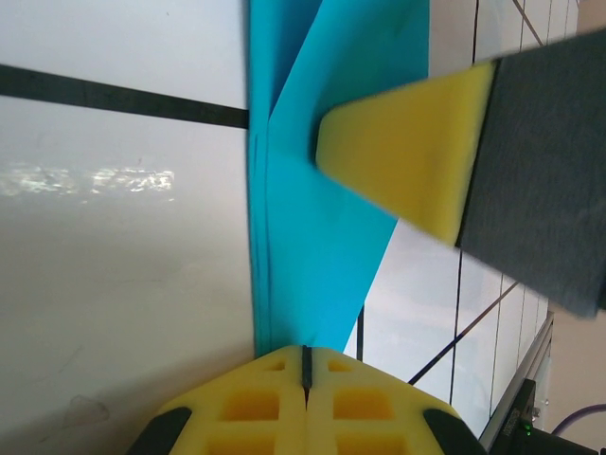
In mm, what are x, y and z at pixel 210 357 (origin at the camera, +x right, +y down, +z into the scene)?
(-19, 27, 79)

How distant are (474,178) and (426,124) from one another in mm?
14

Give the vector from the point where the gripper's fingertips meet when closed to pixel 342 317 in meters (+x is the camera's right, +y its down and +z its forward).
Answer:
(0.011, -0.008, 0.020)

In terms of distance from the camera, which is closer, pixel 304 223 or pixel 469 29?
pixel 304 223

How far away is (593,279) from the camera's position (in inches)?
2.81

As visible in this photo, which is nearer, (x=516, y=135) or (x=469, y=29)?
(x=516, y=135)

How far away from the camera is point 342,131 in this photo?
8.8cm

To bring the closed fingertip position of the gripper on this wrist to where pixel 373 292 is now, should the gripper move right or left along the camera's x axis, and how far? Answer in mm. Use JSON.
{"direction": "right", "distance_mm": 24}

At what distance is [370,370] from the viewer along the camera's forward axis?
0.077m

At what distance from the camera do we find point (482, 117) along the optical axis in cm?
6.9

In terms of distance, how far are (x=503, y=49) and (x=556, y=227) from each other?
20.0cm

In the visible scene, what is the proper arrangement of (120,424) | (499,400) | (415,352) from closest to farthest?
(120,424) < (415,352) < (499,400)

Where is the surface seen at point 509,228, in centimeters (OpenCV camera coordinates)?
(4.0, 0.0, 7.2)

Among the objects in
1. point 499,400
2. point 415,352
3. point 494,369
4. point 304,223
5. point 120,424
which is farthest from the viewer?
point 499,400

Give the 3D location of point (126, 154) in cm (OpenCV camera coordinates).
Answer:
(-2.9, -1.2, 6.1)

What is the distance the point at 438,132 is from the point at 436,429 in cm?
5.2

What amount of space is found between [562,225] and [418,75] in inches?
3.35

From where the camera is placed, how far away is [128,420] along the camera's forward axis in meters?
0.066

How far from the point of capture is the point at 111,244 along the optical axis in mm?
61

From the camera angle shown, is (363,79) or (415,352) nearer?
(363,79)

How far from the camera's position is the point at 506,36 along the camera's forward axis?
0.226 m

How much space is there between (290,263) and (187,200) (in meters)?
0.033

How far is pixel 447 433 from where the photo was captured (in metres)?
0.056

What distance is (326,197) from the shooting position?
102 millimetres

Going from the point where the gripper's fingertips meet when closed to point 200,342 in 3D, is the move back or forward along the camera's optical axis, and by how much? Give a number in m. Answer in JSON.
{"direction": "back", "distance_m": 0.017}

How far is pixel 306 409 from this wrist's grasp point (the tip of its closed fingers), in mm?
31

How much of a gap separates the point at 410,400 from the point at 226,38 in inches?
3.01
